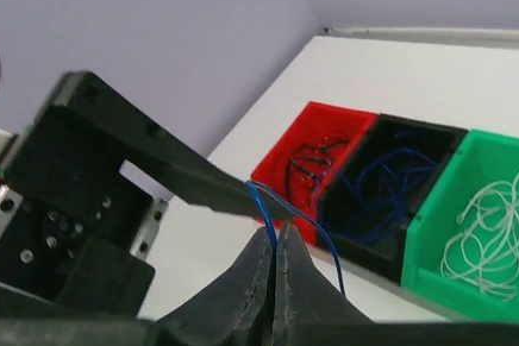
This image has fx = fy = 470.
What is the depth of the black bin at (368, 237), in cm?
55.0
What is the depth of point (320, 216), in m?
0.544
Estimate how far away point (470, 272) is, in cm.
47.5
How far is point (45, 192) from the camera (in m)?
0.211
